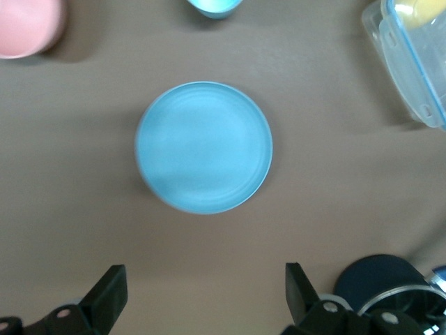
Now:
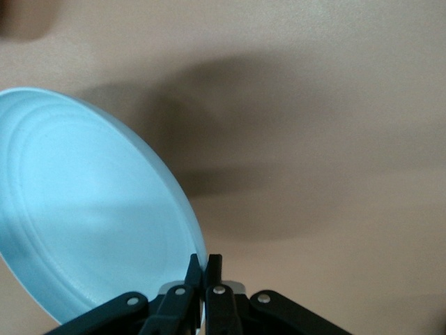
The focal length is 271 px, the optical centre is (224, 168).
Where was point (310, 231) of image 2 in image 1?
[246, 211]
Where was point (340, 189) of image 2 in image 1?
[266, 181]
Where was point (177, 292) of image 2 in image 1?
on the gripper
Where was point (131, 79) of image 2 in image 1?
[136, 93]
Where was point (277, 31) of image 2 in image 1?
[231, 78]
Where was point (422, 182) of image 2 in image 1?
[315, 179]
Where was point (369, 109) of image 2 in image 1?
[283, 130]
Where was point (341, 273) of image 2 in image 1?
[266, 246]
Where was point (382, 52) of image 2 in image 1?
[289, 97]
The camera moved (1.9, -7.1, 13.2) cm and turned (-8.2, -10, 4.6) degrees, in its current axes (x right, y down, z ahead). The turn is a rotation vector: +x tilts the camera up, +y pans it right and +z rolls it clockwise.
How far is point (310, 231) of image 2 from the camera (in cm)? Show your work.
Same point in image 1: (246, 211)
Lens distortion: small
Corrected for the turn = (246, 211) rotated by (8.2, 10, -4.6) degrees = (296, 169)
Parallax in y = 169 - 231 = -62 px
Pixels from centre = 169 - 168 = 1 px
Depth = (focal length · move down - pixels from centre · move ahead) / parallax = (271 · (-7.1) - 1 · 13.2) / (-62) = (-1924.1 - 13.2) / (-62) = -1937.3 / (-62) = 31.2 cm
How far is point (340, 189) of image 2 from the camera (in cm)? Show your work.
Same point in image 1: (266, 181)
Lens distortion: small
Corrected for the turn = (266, 181) rotated by (8.2, 10, -4.6) degrees = (316, 136)
Parallax in y = 136 - 189 = -53 px
Pixels from centre = 136 - 168 = -32 px
Depth = (focal length · move down - pixels from centre · move ahead) / parallax = (271 · (-7.1) - (-32) · 13.2) / (-53) = (-1924.1 - (-422.4)) / (-53) = -1501.7 / (-53) = 28.3 cm
